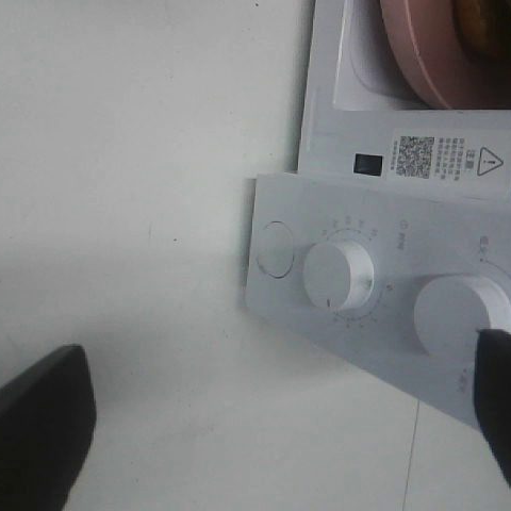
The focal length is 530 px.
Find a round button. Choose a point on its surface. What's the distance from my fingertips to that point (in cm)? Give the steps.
Where the fingertips would meet: pixel (277, 374), depth ≈ 12.0 cm
Round button: pixel (276, 248), depth ≈ 31.8 cm
Forward = object depth − fingertip depth = 31.8 − 12.0 = 19.8 cm
Right of the fingertips ≈ 0.0 cm
Down from the fingertips ≈ -2.4 cm
Straight-line distance = √(forward² + right² + down²) = √(19.8² + 0.0² + (-2.4)²) = 19.9 cm
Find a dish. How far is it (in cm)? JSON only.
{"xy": [419, 53], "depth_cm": 32.0}
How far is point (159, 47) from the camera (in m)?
0.301
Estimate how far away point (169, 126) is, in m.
0.315
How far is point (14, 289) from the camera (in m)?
0.282
